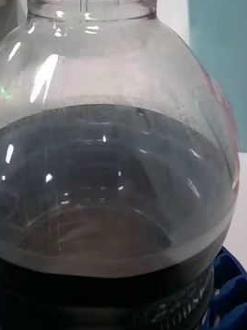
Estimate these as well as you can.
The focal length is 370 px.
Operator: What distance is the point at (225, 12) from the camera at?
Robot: 41.6 cm
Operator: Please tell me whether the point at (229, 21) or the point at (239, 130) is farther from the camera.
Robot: The point at (239, 130)
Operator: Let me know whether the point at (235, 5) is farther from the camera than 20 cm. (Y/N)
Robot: Y
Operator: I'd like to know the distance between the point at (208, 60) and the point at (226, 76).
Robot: 3.1 cm
